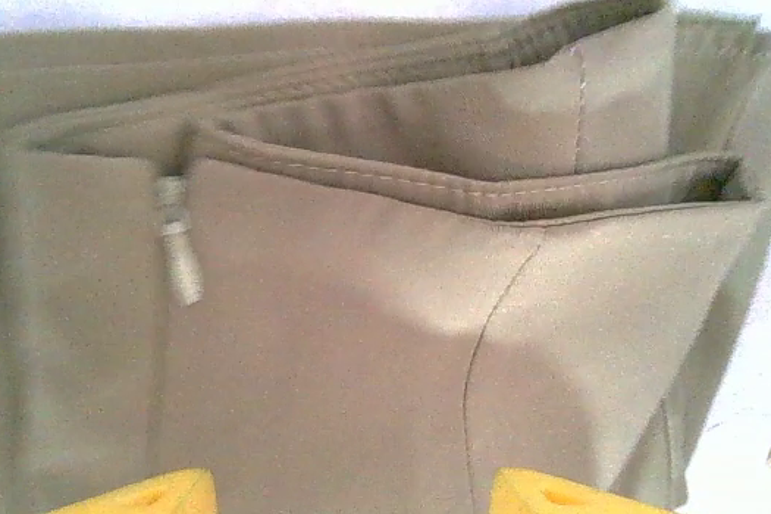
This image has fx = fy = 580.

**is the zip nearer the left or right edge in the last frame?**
left

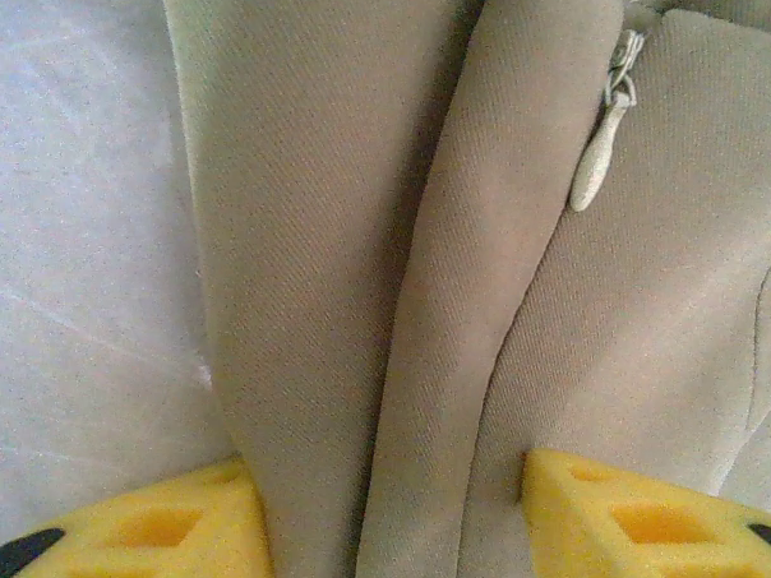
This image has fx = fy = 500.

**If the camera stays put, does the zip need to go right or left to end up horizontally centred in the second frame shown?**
left

